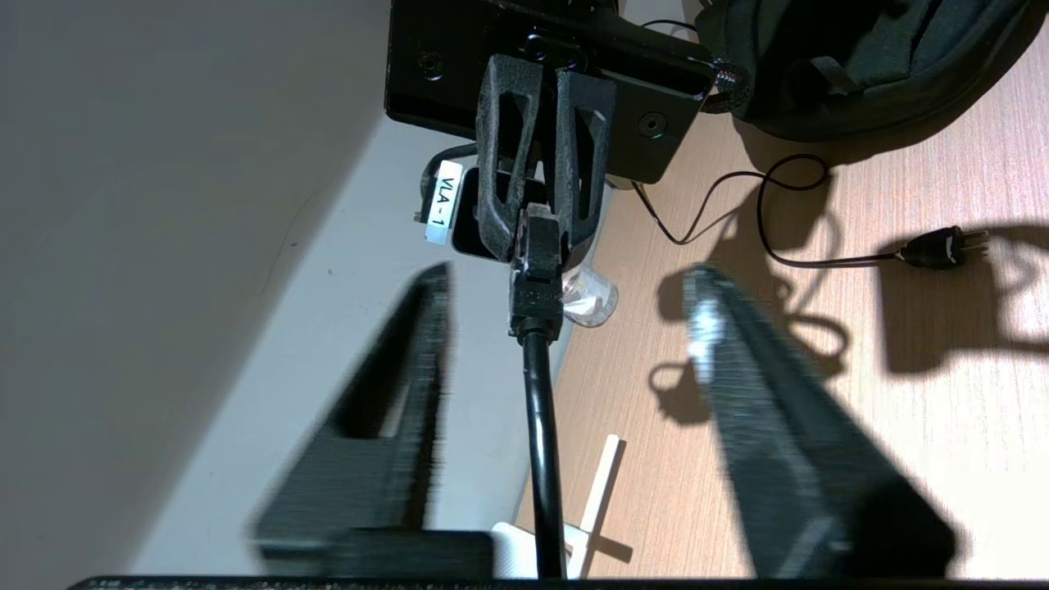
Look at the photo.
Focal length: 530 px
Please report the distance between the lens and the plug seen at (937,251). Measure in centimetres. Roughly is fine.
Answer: It's 38cm away.
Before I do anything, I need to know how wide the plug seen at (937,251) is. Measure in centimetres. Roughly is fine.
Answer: That'd be about 3cm.
